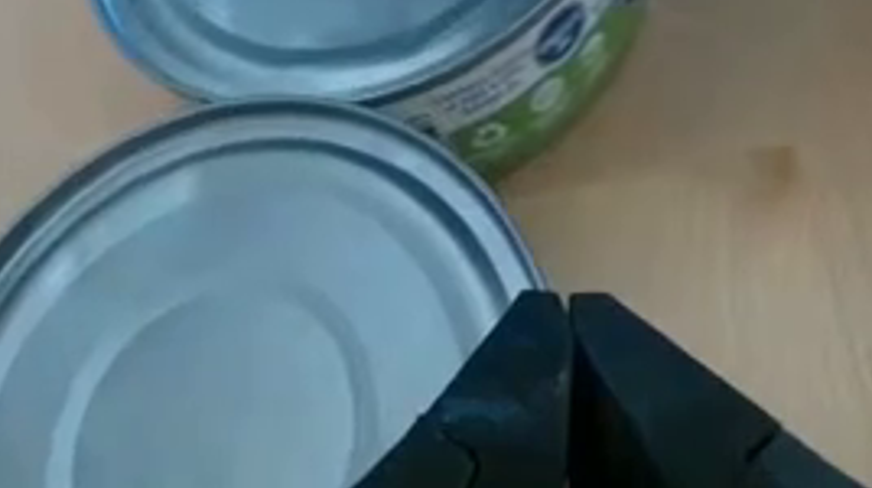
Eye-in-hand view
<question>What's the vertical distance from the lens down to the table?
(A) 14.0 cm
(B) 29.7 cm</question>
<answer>A</answer>
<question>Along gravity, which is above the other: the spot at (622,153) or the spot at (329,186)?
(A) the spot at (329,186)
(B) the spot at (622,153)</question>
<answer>A</answer>
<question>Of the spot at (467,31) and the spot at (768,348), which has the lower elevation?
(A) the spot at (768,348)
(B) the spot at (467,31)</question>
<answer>A</answer>
